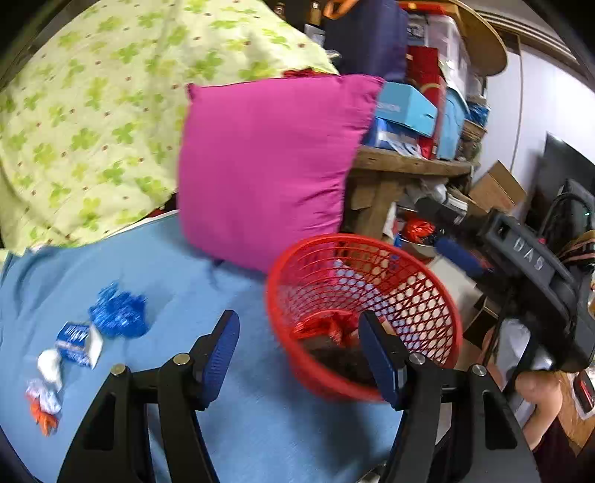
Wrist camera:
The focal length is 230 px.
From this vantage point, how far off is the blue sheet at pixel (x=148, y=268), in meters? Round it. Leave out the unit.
0.43
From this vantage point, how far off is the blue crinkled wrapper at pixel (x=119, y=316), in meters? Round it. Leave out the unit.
0.26
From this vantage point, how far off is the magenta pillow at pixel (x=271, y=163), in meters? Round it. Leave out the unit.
0.31
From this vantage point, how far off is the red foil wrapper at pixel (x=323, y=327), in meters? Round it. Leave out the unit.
0.32
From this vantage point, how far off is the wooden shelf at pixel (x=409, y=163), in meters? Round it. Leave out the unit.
0.50
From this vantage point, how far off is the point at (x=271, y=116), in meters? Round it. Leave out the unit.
0.29
